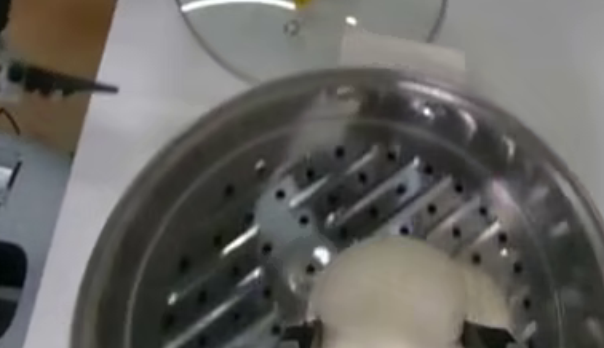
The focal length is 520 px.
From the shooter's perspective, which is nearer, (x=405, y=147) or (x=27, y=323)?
(x=405, y=147)

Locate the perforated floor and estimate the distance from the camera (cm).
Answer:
(219, 299), 33.4 cm

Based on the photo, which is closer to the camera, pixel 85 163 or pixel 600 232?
pixel 600 232

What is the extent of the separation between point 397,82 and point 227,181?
12.7 cm

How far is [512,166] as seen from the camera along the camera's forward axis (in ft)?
1.020

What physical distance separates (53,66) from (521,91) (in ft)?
3.741

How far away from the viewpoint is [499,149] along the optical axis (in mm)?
309

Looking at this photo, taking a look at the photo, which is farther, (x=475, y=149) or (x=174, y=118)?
(x=174, y=118)

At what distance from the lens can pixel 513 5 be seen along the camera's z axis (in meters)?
0.561

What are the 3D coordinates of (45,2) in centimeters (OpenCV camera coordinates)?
(-60.7, -40.8, 136.9)

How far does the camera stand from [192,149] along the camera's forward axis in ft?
0.947

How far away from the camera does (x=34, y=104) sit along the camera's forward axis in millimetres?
1297

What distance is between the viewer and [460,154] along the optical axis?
1.104 ft

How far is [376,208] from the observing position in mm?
346

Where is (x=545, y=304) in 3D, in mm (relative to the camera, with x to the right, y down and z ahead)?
(159, 85, 320)

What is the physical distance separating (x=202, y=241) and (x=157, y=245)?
0.028 m

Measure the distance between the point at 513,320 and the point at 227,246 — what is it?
195 millimetres

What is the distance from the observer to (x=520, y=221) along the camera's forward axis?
0.330 m

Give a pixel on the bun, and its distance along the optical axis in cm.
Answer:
[395,307], 22.2 cm
